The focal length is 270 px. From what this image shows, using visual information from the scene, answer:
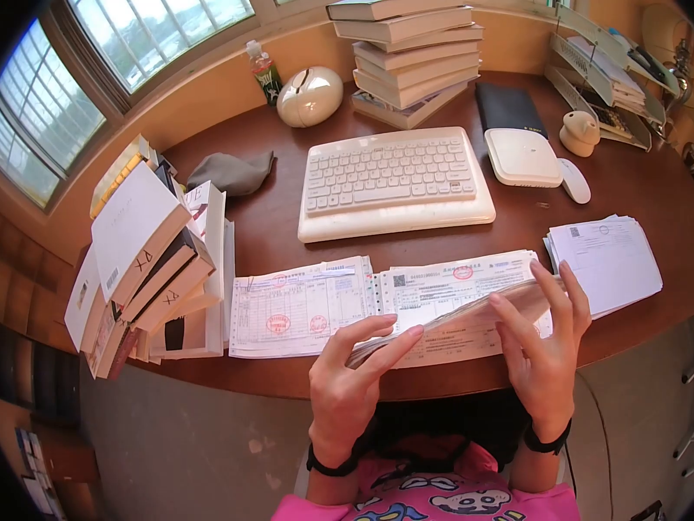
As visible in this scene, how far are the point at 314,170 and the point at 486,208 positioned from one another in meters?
0.300

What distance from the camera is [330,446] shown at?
0.225m

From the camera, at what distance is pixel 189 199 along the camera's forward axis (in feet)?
1.349

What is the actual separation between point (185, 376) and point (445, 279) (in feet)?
1.672

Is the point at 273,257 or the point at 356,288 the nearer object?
the point at 356,288

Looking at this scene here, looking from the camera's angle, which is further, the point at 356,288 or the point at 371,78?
the point at 371,78

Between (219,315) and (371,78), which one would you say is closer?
(219,315)

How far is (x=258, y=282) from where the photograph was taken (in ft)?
1.443

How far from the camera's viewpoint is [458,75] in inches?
18.18

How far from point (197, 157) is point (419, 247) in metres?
0.732

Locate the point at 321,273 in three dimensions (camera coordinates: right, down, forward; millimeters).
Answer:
(-40, 21, 418)

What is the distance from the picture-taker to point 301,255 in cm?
44.9

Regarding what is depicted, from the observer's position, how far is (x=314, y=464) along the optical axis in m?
0.246

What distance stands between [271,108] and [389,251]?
59.5cm

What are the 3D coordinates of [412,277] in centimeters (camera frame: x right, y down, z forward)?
(9.3, 2.5, 37.1)

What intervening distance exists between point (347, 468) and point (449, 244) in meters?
0.343

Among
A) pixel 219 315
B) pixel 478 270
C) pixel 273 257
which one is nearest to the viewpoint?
pixel 478 270

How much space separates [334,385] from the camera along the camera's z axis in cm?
19.9

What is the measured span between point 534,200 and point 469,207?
0.143 m

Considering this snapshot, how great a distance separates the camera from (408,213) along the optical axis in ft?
1.287

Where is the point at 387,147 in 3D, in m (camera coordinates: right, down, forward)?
(0.068, -0.198, 0.433)

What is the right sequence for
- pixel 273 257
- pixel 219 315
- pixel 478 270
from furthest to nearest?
pixel 273 257 → pixel 219 315 → pixel 478 270

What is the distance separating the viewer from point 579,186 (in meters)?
0.338
